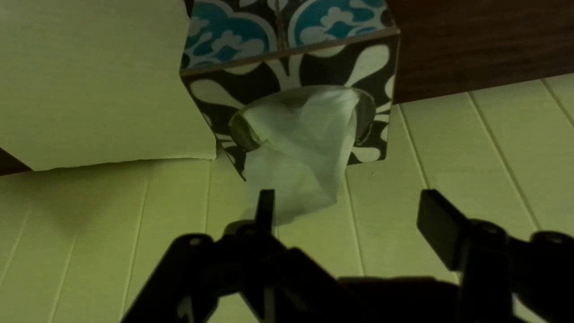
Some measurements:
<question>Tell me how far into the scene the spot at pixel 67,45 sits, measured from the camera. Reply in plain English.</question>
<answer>Its depth is about 0.292 m.</answer>
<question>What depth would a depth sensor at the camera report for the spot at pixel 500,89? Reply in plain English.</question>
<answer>About 0.378 m from the camera.</answer>
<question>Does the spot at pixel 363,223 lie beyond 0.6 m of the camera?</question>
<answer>no</answer>
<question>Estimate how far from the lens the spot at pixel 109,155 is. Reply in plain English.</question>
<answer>About 0.423 m from the camera.</answer>
